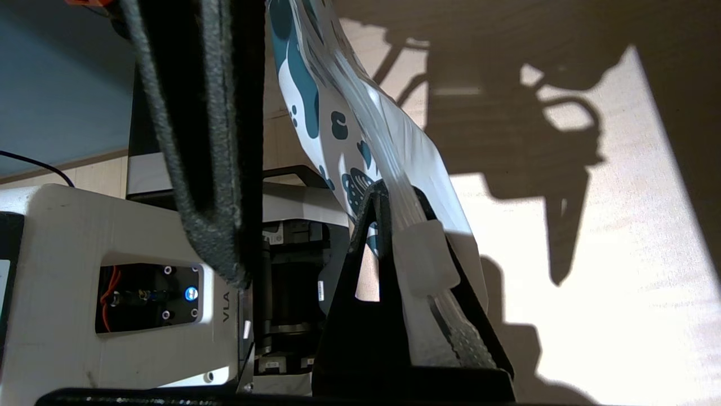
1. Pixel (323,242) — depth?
83.3 centimetres
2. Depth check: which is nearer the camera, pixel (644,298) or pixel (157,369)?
pixel (644,298)
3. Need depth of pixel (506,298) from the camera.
22.2 centimetres
